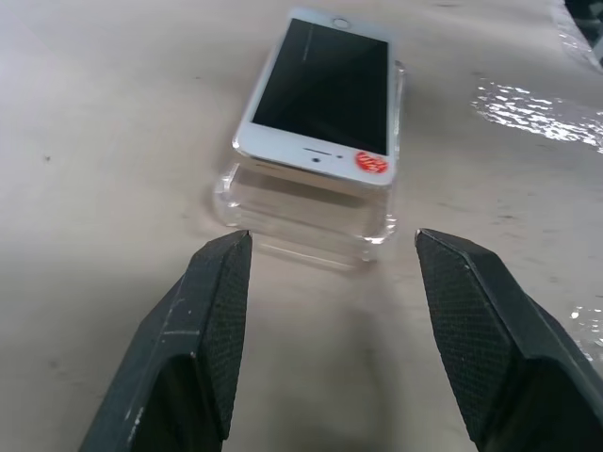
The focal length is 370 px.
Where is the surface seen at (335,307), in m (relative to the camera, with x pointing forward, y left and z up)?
(0.105, -0.010, -0.023)

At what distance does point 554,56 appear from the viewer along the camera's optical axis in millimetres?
234

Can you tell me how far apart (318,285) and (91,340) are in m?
0.059

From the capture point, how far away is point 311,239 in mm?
118

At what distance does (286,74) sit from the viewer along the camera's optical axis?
14.8cm

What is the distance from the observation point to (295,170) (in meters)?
0.119

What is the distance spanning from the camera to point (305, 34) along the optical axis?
0.170 meters

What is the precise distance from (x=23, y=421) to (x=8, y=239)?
0.049 metres

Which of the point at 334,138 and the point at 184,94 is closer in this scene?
the point at 334,138

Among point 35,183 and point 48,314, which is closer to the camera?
point 48,314

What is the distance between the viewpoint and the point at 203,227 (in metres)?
0.113

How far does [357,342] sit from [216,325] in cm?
4.4

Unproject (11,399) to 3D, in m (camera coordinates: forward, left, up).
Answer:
(0.076, 0.061, -0.036)

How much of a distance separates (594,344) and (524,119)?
0.392 ft

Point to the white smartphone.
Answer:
[322,93]

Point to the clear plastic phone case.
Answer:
[307,202]

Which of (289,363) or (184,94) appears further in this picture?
(184,94)

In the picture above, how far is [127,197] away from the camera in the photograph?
0.116 metres

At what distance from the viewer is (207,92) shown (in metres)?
0.155
